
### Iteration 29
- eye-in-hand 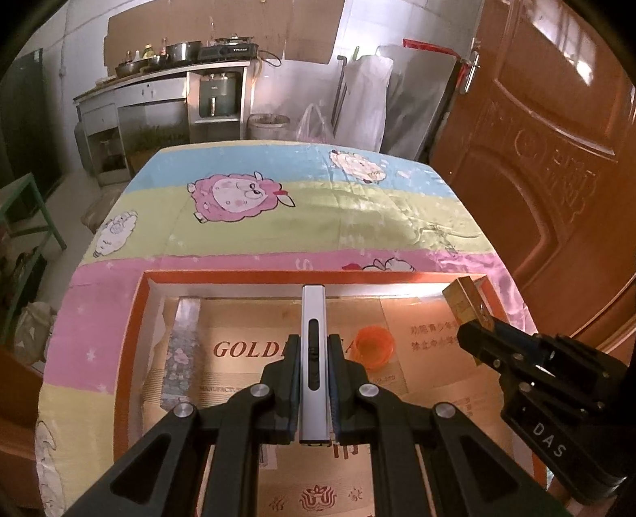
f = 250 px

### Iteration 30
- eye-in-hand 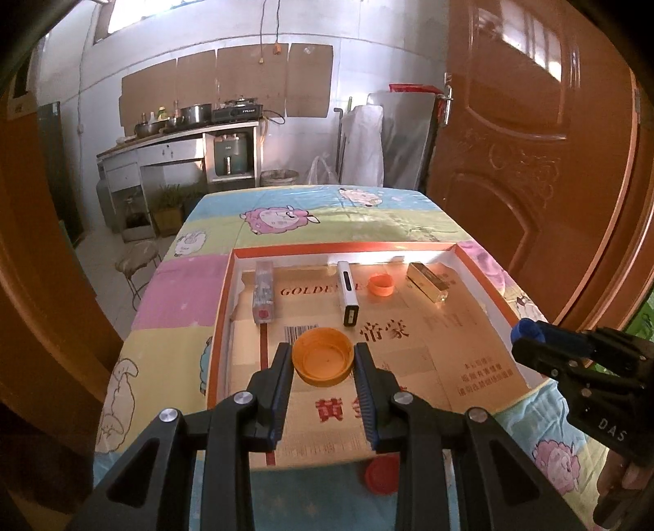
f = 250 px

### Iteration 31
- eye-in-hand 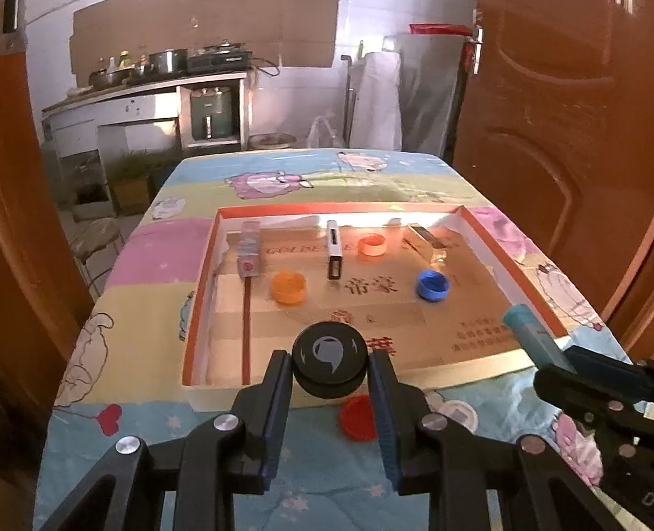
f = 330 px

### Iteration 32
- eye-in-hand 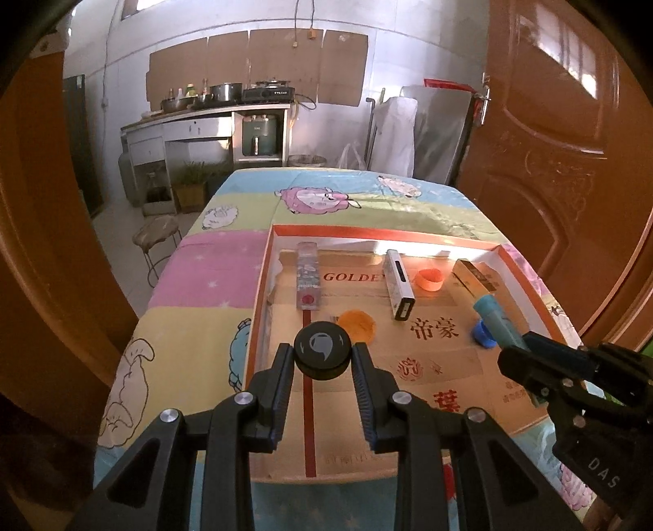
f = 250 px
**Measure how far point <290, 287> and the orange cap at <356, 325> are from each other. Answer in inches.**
2.9 inches

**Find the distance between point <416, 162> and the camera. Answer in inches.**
56.4 inches

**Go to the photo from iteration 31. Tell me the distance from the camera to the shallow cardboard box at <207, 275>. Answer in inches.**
10.8 inches

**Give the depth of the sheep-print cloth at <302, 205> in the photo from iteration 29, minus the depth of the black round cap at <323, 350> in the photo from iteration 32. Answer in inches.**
6.2 inches

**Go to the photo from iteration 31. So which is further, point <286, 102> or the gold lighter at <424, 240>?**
point <286, 102>

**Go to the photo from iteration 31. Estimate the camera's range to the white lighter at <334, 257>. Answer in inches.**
11.3 inches

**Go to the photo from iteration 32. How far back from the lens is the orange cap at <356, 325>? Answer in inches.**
7.3 inches

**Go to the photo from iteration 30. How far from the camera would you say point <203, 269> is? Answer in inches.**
11.5 inches

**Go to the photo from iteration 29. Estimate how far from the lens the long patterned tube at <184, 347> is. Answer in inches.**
5.0 inches

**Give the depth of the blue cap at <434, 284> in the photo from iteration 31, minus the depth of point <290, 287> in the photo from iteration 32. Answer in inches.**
2.8 inches

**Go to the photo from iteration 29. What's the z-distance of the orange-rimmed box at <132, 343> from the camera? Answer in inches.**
4.7 inches

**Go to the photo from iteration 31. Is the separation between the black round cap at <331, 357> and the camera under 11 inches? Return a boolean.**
true

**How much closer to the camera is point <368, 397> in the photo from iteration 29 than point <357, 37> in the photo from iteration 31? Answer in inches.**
65.5 inches

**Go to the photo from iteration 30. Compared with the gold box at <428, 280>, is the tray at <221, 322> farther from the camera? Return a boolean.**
false

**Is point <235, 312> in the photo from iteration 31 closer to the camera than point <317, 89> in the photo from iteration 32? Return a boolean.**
true

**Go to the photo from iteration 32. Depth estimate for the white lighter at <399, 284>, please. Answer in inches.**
8.0 inches

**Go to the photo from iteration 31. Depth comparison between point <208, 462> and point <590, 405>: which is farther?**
point <590, 405>

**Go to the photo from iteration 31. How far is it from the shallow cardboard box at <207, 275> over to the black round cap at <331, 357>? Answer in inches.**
7.4 inches

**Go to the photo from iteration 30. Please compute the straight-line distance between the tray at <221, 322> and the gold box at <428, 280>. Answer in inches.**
8.7 inches

